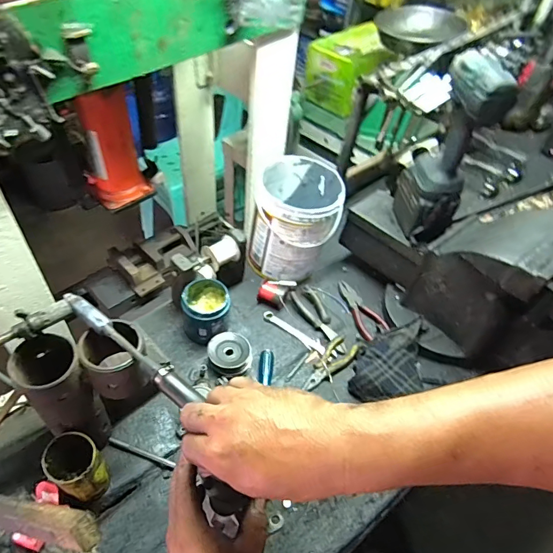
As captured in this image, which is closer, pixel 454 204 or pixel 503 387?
pixel 503 387

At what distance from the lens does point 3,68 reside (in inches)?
22.04

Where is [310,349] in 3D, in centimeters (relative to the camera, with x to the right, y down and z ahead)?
(6.4, 15.9, 86.0)

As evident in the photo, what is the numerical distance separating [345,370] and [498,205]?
711mm

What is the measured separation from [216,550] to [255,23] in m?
0.800

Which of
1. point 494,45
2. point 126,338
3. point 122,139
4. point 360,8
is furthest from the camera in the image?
point 360,8

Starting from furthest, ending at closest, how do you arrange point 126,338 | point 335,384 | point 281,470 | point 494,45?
1. point 494,45
2. point 335,384
3. point 126,338
4. point 281,470

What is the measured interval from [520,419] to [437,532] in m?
1.484

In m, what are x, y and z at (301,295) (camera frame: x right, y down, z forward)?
(0.047, 0.053, 0.940)

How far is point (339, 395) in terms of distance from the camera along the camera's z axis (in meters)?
0.795

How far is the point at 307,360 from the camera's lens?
2.764 ft

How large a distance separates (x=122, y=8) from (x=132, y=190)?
382 mm

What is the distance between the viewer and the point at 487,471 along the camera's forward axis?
28.2 centimetres

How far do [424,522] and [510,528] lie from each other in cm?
25.9

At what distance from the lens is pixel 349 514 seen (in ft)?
2.134

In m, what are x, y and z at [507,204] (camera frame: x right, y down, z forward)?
(0.603, -0.170, 1.255)

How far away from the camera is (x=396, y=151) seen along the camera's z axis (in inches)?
40.48

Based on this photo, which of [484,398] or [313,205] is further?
[313,205]

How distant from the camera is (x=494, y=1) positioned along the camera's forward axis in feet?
4.981

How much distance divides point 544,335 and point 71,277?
233.7 cm

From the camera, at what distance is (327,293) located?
0.986 m

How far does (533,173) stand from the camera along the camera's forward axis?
1.357m

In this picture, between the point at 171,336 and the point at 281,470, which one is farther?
the point at 171,336
